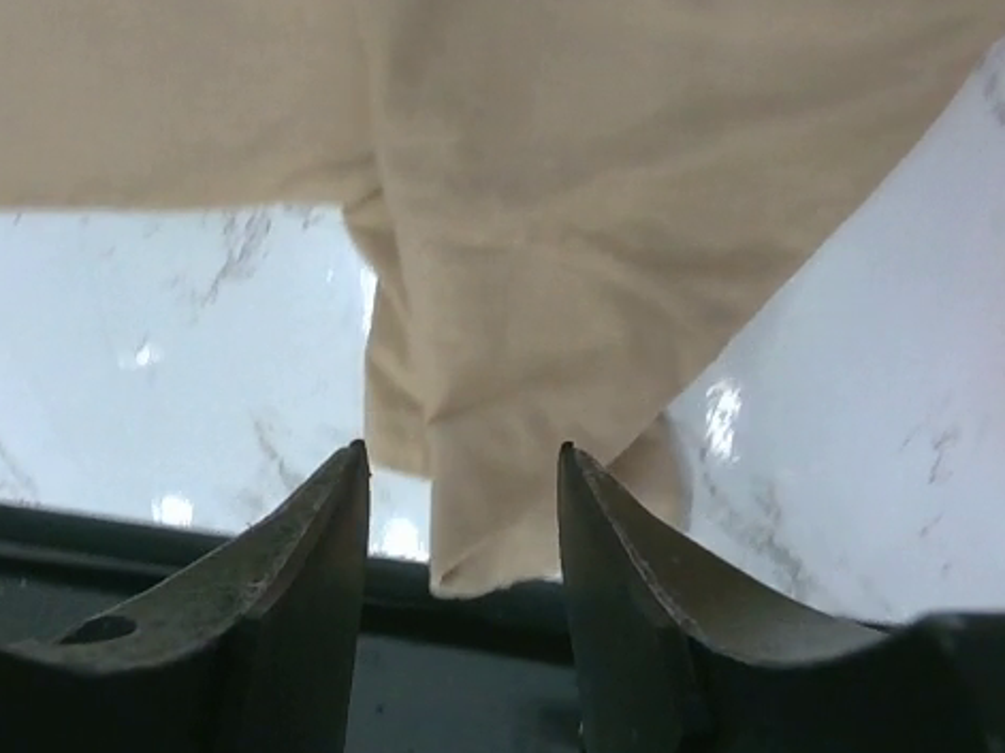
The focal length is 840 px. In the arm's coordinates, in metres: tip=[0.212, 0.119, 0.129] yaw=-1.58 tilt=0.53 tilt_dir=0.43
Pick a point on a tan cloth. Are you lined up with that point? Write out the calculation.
Tan cloth: pixel (592, 77)
Spot straight below the gripper: (557, 274)
Offset right in the image ≈ 0.008 m
Offset up in the image ≈ 0.057 m
Image right, in the arm's axes = (cos(yaw), sin(yaw)) = (cos(-1.58), sin(-1.58)) = (-0.009, -1.000)
Image up, in the arm's axes = (-sin(yaw), cos(yaw)) = (1.000, -0.009)
Move = offset right × image right + offset up × image up = 0.008 × (-0.009, -1.000) + 0.057 × (1.000, -0.009) = (0.057, -0.009) m
Target = tip + move = (0.212, 0.119) + (0.057, -0.009) = (0.269, 0.110) m
Distance to move = √(0.057² + (-0.009)²) = 0.058 m
Lined up (within 0.02 m)? 0.058 ≥ 0.02, so no
